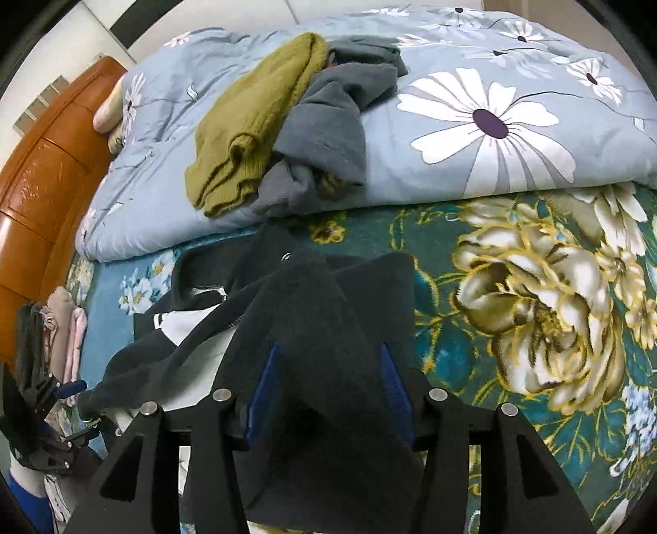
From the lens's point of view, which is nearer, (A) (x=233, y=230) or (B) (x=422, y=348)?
(B) (x=422, y=348)

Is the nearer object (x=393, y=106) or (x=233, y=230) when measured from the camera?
(x=393, y=106)

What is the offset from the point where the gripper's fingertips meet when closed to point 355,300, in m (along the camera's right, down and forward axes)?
(0.018, -0.024, 0.040)

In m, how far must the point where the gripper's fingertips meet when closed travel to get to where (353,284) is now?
0.058

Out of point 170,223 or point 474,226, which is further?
point 170,223

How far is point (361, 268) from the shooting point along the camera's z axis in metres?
0.179

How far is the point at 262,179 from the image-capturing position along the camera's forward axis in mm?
234

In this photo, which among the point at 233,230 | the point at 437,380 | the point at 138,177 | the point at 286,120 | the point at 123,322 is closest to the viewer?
the point at 437,380

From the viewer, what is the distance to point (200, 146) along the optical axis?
32.6 cm

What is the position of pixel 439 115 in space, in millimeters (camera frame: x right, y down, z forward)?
(118, -174, 203)

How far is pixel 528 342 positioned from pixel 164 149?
2.376ft

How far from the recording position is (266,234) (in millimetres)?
237

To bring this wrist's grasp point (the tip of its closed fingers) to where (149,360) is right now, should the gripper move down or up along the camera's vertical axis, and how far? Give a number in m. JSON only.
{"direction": "down", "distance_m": 0.050}

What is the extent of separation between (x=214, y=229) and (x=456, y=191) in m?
0.279

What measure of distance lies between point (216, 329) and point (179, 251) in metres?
0.232

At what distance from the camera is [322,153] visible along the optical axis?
0.193 meters

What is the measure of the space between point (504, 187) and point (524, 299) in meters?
0.108

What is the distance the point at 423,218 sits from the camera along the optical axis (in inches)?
8.87

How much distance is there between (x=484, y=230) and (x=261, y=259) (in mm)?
214

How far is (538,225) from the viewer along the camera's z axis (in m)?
0.180

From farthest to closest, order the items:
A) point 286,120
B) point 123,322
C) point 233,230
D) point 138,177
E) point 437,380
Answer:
point 138,177
point 123,322
point 233,230
point 286,120
point 437,380

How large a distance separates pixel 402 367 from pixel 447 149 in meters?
0.205

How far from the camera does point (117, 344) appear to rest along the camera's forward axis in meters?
0.340

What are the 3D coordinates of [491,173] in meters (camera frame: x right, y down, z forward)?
(0.152, -0.101, 0.182)

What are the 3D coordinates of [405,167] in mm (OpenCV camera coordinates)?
(72, -105, 209)

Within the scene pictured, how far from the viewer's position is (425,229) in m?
0.221

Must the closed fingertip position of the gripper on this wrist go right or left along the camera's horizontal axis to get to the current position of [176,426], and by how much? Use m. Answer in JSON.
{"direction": "left", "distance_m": 0.051}
